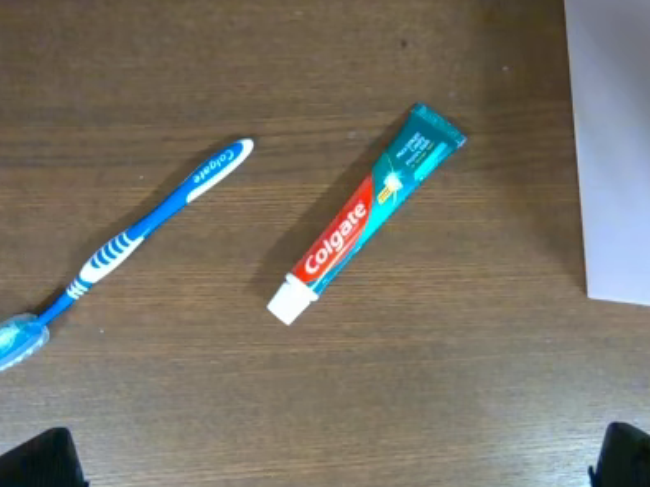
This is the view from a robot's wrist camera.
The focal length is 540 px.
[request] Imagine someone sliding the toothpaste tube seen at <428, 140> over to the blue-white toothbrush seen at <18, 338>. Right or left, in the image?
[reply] Left
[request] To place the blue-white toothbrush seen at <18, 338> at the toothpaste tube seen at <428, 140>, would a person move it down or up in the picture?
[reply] Up
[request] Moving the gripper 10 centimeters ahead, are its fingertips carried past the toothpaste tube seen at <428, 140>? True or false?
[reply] False
